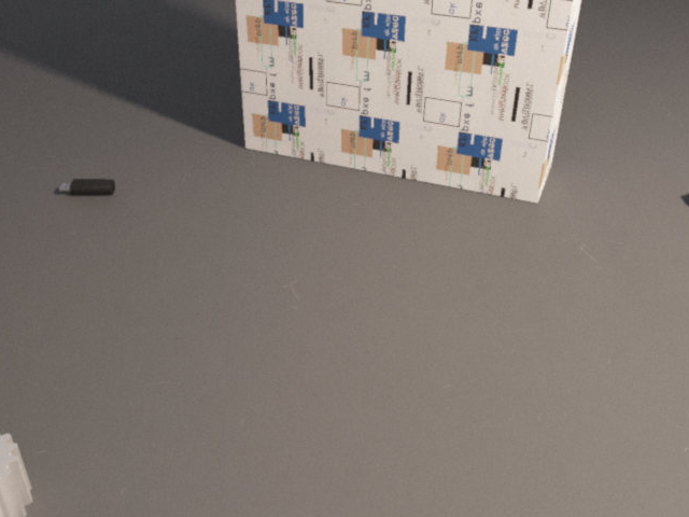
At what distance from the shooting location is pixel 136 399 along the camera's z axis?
0.300 metres

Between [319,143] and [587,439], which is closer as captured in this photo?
[587,439]

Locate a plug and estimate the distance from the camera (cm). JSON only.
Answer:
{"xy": [89, 186], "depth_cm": 43.8}

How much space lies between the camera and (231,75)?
2.039 feet

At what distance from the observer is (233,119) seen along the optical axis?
21.41 inches

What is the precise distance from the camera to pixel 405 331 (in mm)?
338

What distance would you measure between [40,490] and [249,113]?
0.947 ft

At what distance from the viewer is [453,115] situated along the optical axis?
43.2 cm

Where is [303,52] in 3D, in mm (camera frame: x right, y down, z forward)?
(-25, -125, 448)

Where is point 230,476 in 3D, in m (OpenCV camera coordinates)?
(-0.041, 0.079, 0.267)

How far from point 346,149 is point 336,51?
63 mm

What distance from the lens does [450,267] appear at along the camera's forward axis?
1.254 ft

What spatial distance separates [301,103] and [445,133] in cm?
9.4

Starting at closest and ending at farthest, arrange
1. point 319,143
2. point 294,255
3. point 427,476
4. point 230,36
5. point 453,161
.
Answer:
point 427,476
point 294,255
point 453,161
point 319,143
point 230,36

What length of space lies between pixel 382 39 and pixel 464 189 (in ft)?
0.337

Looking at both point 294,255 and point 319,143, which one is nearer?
point 294,255

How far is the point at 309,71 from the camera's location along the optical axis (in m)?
0.453

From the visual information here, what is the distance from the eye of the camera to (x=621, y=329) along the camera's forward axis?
1.118ft
